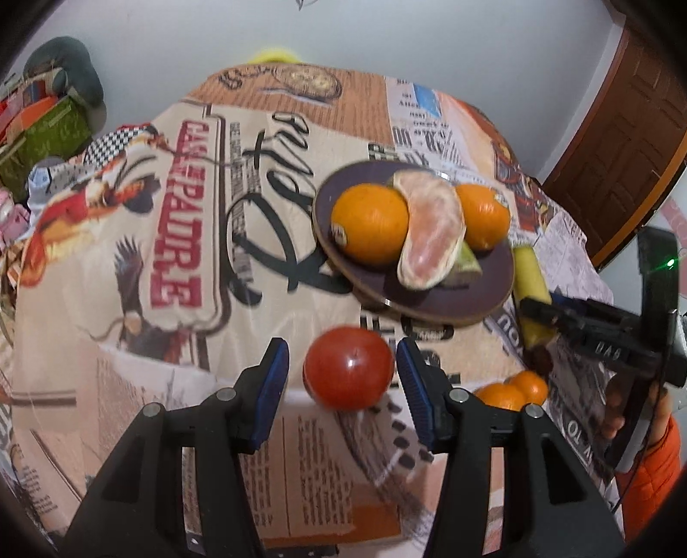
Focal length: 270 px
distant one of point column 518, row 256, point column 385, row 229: Point column 518, row 256.
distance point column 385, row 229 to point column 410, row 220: 1.7 cm.
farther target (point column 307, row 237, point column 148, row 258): Point column 307, row 237.
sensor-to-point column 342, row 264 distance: 17.6 cm.
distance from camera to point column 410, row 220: 16.4 cm.
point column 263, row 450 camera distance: 11.9 cm.
